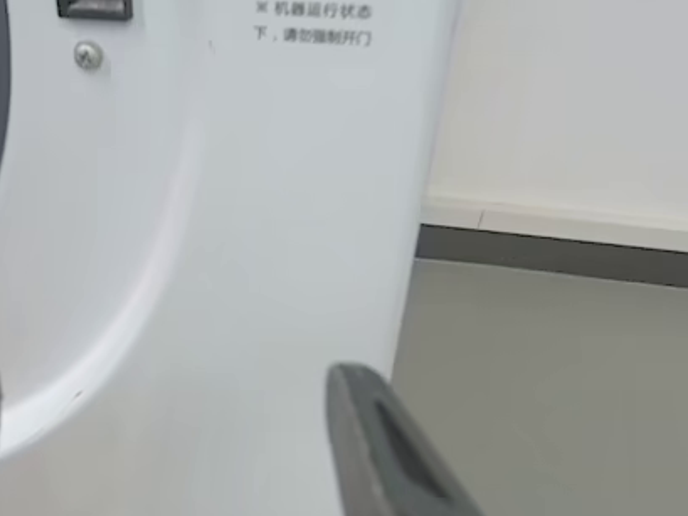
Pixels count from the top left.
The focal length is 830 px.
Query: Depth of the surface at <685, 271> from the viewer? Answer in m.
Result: 0.939 m from the camera.
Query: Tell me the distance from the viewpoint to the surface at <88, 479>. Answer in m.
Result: It's roughly 0.337 m from the lens.
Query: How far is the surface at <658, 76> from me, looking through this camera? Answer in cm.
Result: That's 83.8 cm.
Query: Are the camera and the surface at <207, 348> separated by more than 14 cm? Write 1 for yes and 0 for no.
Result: 1
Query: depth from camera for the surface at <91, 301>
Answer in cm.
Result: 30.0 cm.
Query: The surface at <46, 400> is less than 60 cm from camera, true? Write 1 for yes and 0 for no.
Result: 1
